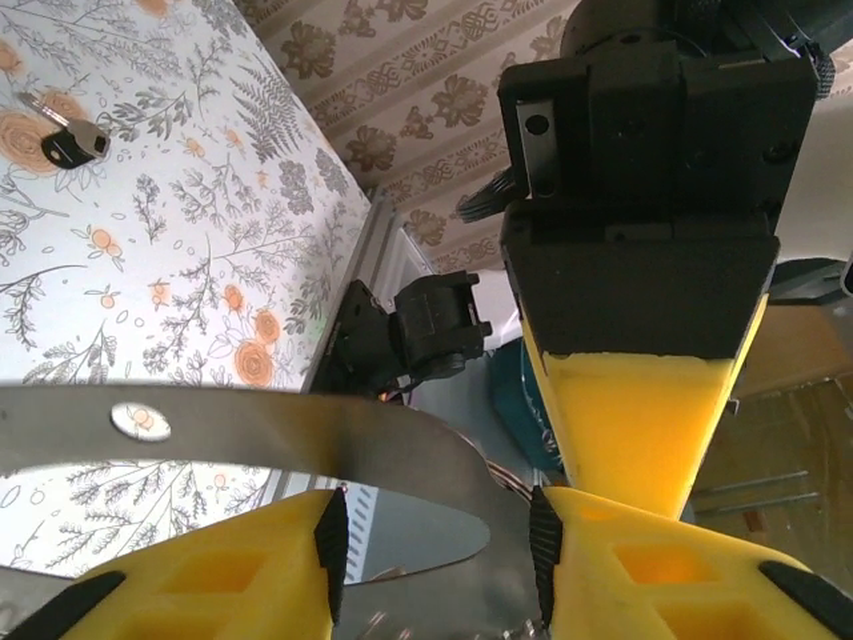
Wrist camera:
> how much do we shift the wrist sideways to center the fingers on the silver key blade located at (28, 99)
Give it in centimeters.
25 cm left.
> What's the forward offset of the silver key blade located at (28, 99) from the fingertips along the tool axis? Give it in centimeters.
Approximately 27 cm.
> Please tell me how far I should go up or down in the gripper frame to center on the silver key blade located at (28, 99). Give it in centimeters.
6 cm up.
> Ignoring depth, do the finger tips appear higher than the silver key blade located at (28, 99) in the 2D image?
No.
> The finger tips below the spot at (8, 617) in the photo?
No.
